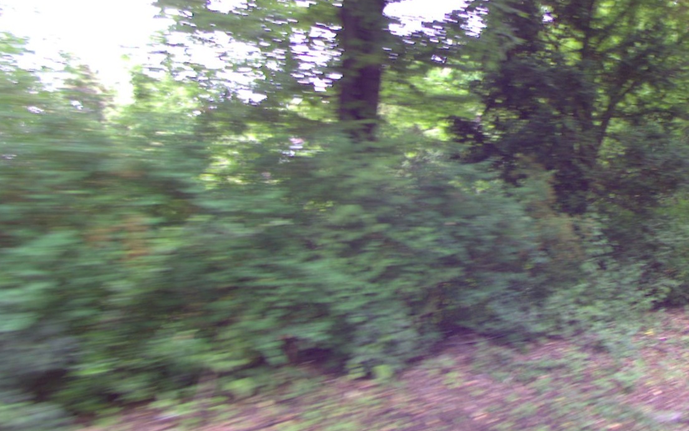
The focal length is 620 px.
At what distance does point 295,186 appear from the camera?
16.5ft

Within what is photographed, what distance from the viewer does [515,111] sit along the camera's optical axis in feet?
28.7

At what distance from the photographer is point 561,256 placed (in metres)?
8.01

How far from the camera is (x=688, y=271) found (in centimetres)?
750

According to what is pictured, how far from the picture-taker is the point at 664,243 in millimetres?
7116

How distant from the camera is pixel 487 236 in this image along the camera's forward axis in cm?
546

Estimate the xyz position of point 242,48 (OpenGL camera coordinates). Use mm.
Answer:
(-622, 999, -3935)

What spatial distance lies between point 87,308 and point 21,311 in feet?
1.14

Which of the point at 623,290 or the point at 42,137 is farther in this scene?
the point at 623,290

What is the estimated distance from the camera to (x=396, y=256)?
4879 millimetres

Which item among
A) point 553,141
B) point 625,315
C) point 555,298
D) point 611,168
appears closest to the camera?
point 555,298

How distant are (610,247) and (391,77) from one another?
3.56m

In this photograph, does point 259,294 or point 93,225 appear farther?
point 259,294

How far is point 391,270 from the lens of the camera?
5055 millimetres

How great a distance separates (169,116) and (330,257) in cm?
162

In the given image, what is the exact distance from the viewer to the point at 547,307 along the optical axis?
244 inches

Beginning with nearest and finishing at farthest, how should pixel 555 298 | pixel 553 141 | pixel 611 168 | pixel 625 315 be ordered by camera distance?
pixel 555 298 < pixel 625 315 < pixel 611 168 < pixel 553 141

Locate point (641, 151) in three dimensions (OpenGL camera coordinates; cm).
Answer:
(363, 75, -722)

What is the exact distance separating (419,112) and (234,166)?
4.58 meters

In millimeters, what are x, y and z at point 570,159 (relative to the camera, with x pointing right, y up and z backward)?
(3443, 828, -9146)

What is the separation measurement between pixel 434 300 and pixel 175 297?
226 cm

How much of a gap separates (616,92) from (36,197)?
680 cm

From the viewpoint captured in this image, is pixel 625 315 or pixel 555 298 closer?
pixel 555 298
